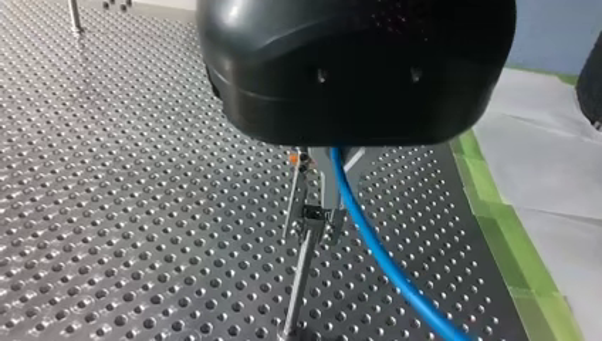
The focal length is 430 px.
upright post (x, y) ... 303,272
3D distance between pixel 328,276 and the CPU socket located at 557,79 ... CPU socket not found
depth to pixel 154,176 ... 43 cm
